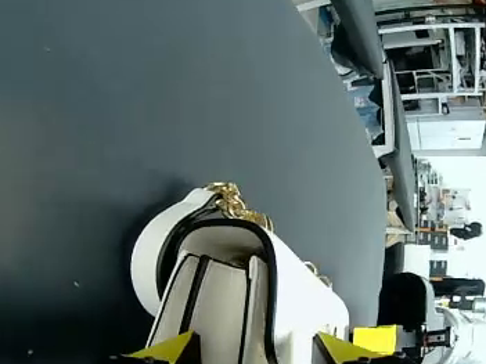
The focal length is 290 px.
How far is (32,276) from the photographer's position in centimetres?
9.3

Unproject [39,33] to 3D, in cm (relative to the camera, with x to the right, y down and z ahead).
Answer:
(-9.3, -7.4, 9.9)

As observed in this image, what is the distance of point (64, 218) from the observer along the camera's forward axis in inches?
4.31

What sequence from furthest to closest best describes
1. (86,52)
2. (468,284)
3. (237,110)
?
1. (468,284)
2. (237,110)
3. (86,52)

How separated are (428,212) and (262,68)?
582.1 cm

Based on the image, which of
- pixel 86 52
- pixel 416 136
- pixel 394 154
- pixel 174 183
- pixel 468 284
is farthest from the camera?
pixel 416 136

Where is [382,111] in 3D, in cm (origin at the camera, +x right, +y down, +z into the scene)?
(77.5, -42.5, 149.5)

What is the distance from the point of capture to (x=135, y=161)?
0.471 ft

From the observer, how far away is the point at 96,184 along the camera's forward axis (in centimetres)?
12.4

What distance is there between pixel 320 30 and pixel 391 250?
8.301 feet

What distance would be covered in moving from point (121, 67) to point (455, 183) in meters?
6.520

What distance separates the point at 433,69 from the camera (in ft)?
10.377

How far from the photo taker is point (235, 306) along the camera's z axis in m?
0.103

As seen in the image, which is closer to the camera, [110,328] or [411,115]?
[110,328]

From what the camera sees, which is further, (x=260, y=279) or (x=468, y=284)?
(x=468, y=284)

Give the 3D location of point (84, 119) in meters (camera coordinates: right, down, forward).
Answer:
(-0.073, -0.032, 0.122)

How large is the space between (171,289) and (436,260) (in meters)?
5.672

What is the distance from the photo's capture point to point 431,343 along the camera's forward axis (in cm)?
22.1

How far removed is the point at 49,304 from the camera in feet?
0.316

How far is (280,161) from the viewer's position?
26.7 cm

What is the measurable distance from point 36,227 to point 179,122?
0.330 ft

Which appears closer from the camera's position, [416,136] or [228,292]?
[228,292]

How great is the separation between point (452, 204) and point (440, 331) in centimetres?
604.9
